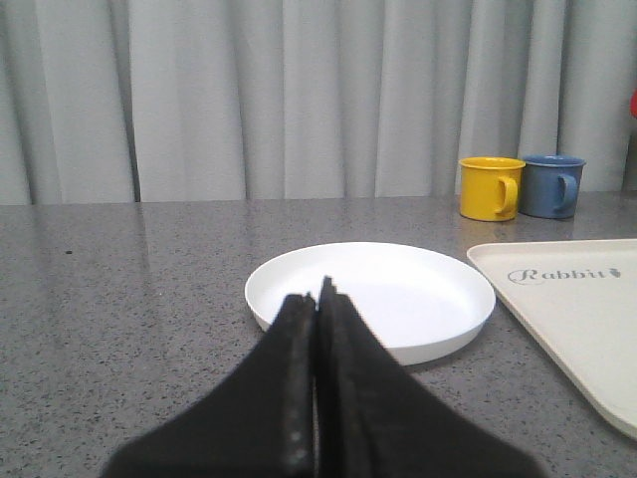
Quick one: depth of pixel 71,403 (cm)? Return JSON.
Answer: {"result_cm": 27.4}
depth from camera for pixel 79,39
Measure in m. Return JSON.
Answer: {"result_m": 0.639}
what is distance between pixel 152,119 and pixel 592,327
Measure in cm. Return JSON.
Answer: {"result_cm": 57.5}
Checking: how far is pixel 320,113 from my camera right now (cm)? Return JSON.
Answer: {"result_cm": 68.9}
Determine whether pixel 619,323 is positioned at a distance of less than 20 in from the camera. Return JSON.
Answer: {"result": true}
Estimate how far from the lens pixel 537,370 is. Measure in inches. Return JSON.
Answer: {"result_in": 11.6}
